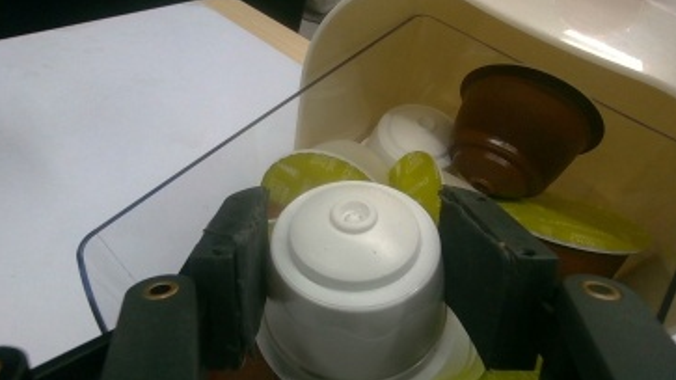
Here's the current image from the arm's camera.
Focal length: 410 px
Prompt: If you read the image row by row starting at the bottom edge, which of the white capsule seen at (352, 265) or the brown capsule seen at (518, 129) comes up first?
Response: the white capsule

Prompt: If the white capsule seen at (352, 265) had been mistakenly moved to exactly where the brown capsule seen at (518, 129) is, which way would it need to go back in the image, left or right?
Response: left

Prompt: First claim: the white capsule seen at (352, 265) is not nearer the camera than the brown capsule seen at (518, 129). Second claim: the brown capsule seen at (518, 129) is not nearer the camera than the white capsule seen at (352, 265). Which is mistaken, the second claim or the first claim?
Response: the first claim

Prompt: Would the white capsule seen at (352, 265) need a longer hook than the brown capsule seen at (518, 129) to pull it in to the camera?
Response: no

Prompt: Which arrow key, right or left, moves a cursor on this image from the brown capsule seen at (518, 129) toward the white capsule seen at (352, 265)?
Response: left

